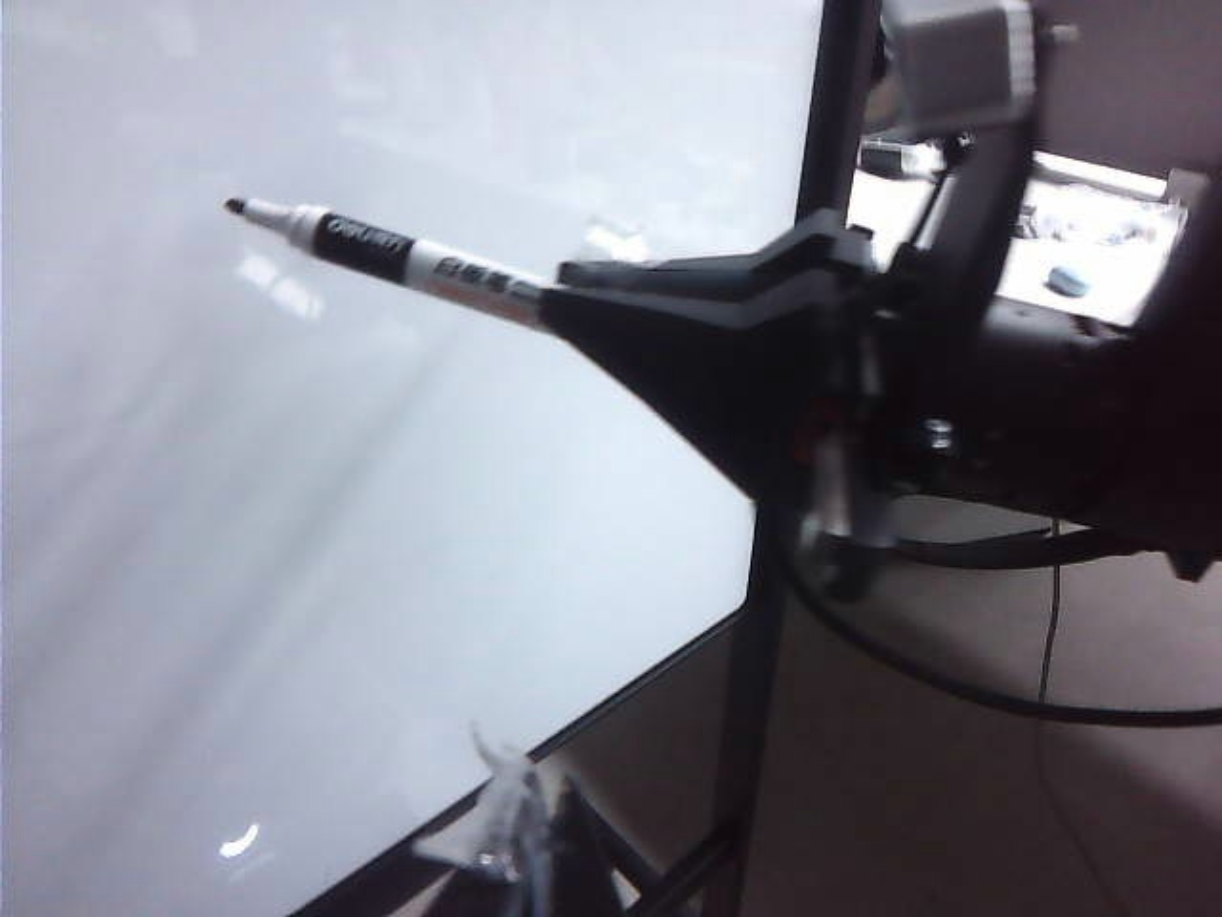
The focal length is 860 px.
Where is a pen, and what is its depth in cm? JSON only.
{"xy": [422, 266], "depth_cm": 24.0}
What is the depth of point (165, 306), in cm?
31.8
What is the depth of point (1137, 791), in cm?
136.3
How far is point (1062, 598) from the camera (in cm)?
172.6
